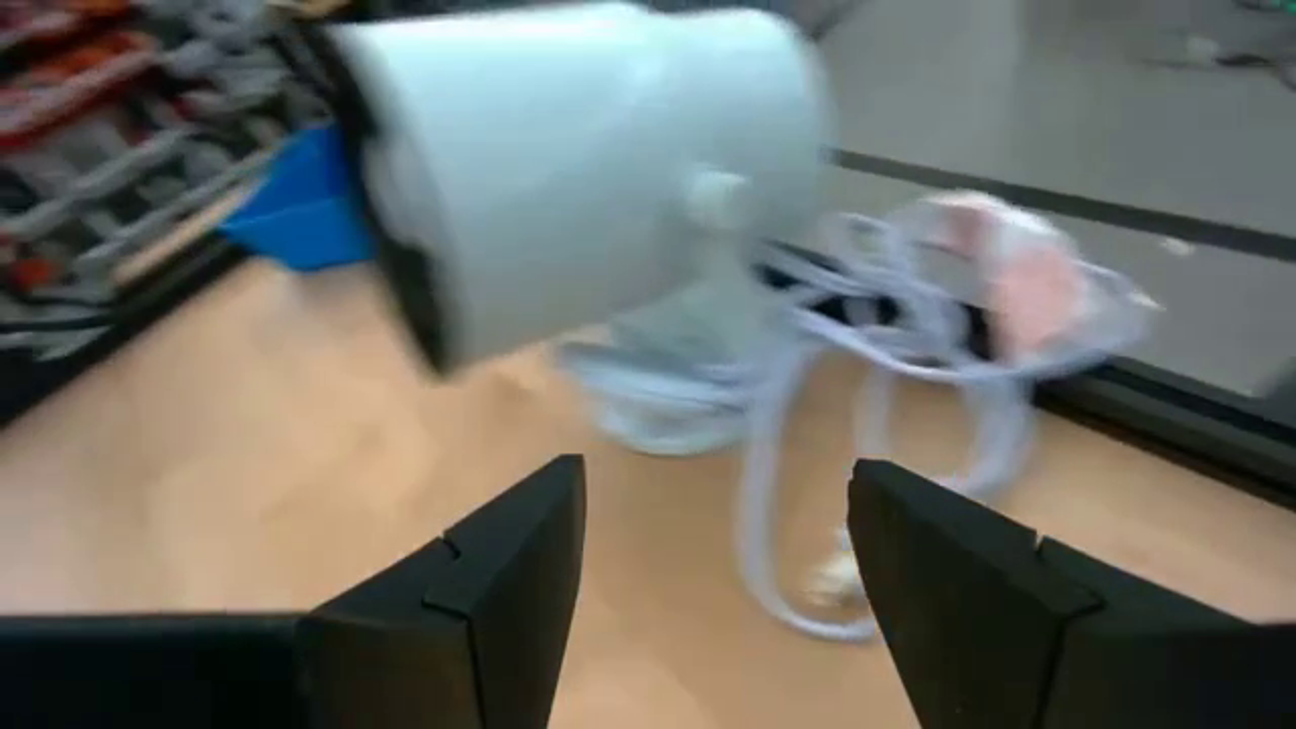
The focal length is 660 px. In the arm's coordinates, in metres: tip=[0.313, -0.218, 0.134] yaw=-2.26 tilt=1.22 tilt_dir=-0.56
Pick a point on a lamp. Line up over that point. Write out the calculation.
Lamp: at (588, 173)
Going straight down, the gripper lands: below the image
Gap right in the image ~ -0.024 m
Gap up in the image ~ 0.100 m
Image right, in the arm's axes = (cos(yaw), sin(yaw)) = (cos(-2.26), sin(-2.26)) = (-0.636, -0.772)
Image up, in the arm's axes = (-sin(yaw), cos(yaw)) = (0.772, -0.636)
Move = gap right * image right + gap up * image up = -0.024 * (-0.636, -0.772) + 0.100 * (0.772, -0.636) = (0.092, -0.045) m
New position = tip + move = (0.313, -0.218) + (0.092, -0.045) = (0.405, -0.263) m
Length of the move = sqrt(0.092**2 + (-0.045)**2) = 0.102 m
Lined up before the move (within 0.02 m)? 0.102 >= 0.02, so no
